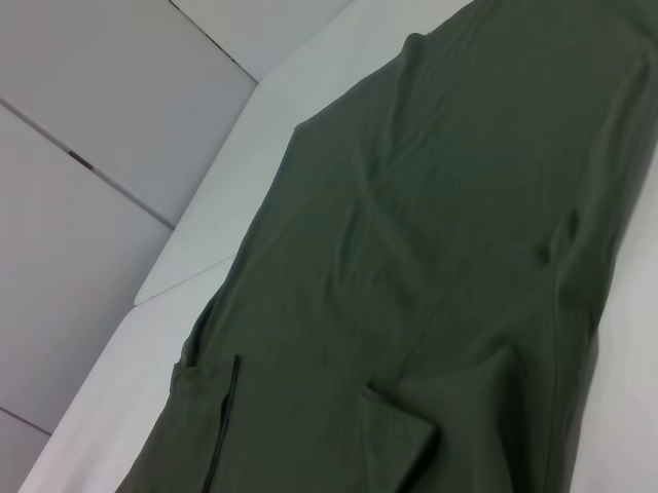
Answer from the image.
What's the depth of the spot at pixel [143, 188] in this frame?
1134mm.
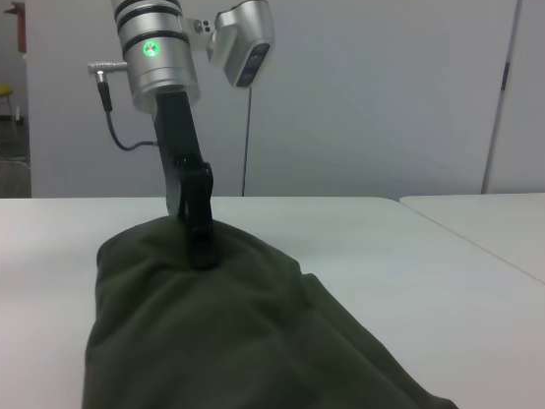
What's the depth of the spot at pixel [386, 149] in this frame?
983mm.
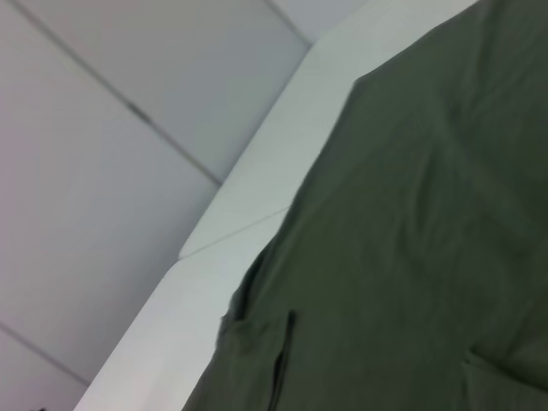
What's the depth of the spot at pixel [198, 191] in this frame?
1090mm.
